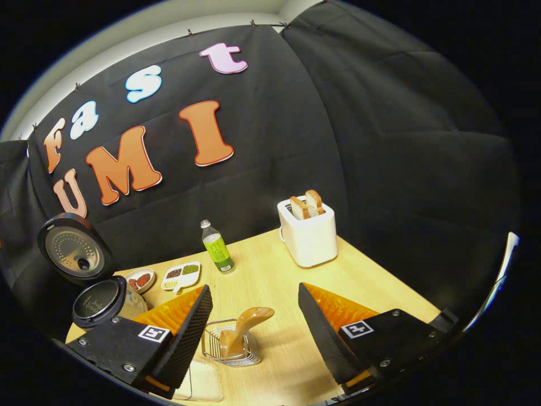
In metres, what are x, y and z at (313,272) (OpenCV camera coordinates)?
(0.122, 0.212, 0.447)

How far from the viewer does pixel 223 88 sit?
60.7 centimetres

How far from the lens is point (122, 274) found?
634 millimetres

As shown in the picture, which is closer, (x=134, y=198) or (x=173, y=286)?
(x=173, y=286)

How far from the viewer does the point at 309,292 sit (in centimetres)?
12.6

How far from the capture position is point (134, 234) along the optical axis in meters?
0.66

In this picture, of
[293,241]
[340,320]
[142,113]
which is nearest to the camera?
[340,320]

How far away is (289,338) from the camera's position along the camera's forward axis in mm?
254

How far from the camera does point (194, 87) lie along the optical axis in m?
0.57

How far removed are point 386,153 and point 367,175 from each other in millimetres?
151

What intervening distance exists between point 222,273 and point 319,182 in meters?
0.61

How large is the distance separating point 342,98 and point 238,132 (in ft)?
1.63

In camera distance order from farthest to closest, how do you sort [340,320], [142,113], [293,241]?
[142,113], [293,241], [340,320]

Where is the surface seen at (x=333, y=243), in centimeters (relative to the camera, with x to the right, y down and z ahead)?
(17.2, 12.0, 45.2)

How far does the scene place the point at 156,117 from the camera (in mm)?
559

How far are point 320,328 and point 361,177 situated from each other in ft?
2.55

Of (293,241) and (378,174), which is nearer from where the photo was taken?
(293,241)

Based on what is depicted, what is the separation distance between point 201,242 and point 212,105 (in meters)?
0.69

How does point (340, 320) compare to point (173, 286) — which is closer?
point (340, 320)

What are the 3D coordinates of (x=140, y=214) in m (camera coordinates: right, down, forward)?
(-0.573, 0.056, 0.645)

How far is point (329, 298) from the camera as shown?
0.11m

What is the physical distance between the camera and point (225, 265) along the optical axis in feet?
1.74

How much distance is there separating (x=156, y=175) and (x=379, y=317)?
2.610 ft
